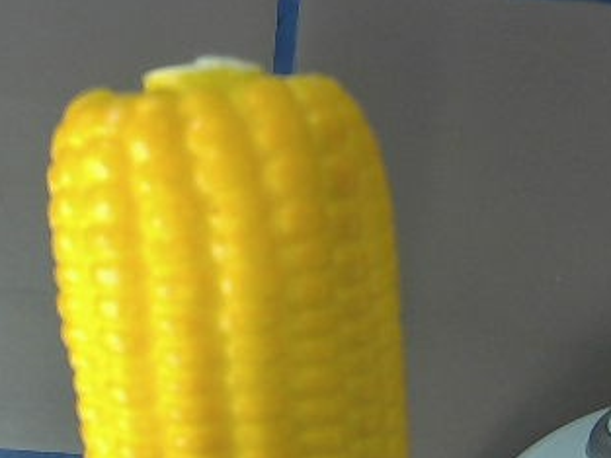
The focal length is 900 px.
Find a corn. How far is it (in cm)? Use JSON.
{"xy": [223, 223], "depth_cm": 11.3}
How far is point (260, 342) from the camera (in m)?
0.116
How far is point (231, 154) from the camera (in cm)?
11.3
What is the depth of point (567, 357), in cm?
43.2
